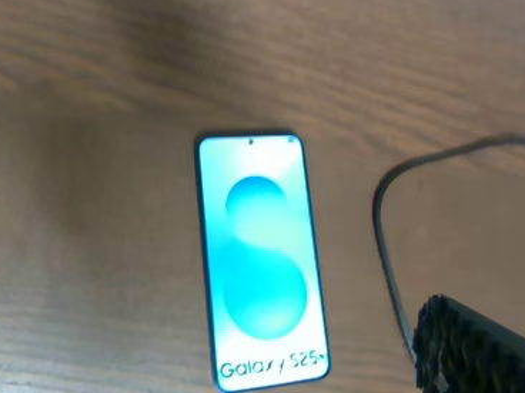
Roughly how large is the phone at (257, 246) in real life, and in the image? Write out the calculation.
Real size ≈ 15.5 cm
Endpoints: (244, 134), (274, 384)
Size in the image = √((274 − 244)² + (384 − 134)²) = 252 px
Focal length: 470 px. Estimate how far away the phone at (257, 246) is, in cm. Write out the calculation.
Distance from the camera = focal length × real size ÷ size in the image = 470 × 15.5 ÷ 252 = 28.9 cm
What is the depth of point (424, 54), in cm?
36.7
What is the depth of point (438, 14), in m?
0.379
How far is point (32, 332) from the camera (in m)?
0.259
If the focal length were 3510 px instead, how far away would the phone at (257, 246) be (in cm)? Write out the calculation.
Distance from the camera = focal length × real size ÷ size in the image = 3510 × 15.5 ÷ 252 = 215.9 cm
